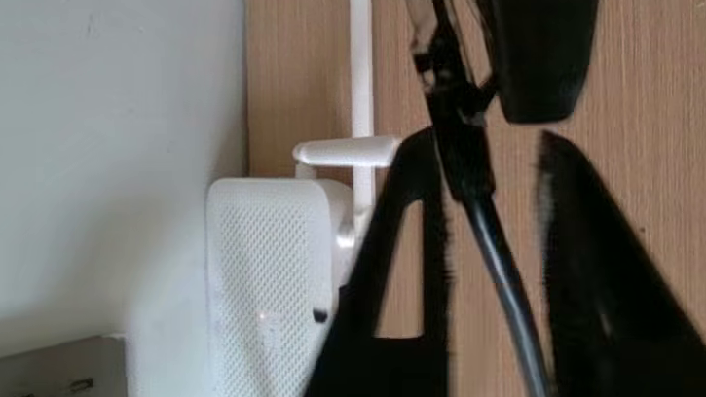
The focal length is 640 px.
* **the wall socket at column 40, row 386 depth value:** 0.393 m
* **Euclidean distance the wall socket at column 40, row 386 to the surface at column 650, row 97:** 0.375 m
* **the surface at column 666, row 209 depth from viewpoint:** 0.294 m
